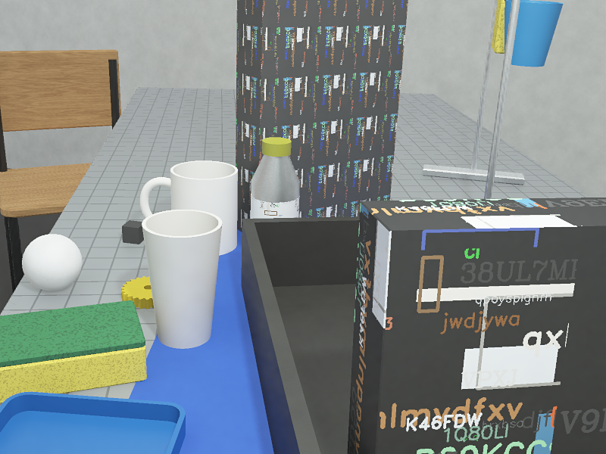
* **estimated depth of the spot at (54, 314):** 58.7 centimetres
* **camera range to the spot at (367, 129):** 88.7 centimetres
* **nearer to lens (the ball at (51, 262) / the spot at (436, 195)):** the ball at (51, 262)
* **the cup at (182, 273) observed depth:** 58.3 centimetres
